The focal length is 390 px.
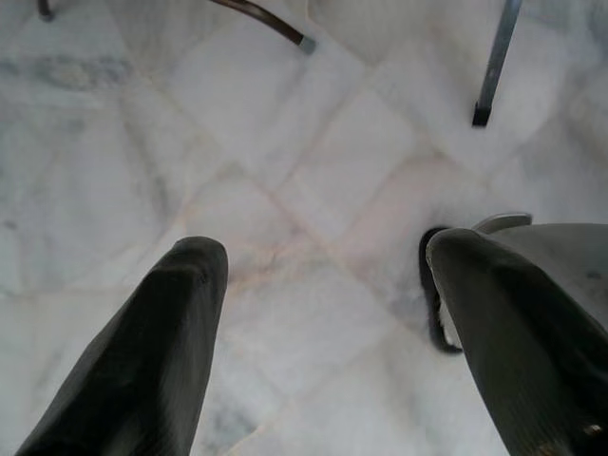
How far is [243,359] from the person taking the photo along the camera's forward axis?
0.656 metres

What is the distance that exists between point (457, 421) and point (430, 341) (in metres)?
0.124

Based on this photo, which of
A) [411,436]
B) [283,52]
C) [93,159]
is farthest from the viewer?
[93,159]

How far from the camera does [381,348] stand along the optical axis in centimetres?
61.6

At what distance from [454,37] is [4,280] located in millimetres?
1028

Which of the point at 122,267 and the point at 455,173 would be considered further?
the point at 122,267

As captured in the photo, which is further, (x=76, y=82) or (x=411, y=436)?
(x=76, y=82)

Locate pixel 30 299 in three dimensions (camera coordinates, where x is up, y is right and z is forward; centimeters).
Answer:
(-15.3, -58.8, 81.1)

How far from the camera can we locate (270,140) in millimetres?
691

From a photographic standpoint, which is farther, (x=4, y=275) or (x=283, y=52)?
(x=4, y=275)

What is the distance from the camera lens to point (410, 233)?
2.056 ft

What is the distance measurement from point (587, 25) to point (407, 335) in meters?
0.579

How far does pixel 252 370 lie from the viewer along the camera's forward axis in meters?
0.651

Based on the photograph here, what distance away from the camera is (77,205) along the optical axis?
80.6 cm

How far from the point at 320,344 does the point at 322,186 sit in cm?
26.5

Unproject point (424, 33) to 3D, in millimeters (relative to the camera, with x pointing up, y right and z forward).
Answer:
(335, 201, 658)

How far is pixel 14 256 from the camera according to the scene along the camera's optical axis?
83.4 centimetres

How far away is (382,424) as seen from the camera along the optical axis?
0.605 m

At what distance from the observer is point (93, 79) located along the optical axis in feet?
2.739

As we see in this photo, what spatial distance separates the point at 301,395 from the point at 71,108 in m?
0.771

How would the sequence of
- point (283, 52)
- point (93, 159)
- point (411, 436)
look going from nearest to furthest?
point (411, 436), point (283, 52), point (93, 159)

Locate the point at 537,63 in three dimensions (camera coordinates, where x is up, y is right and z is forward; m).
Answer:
(0.269, 0.375, 0.621)

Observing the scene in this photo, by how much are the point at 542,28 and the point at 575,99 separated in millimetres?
132
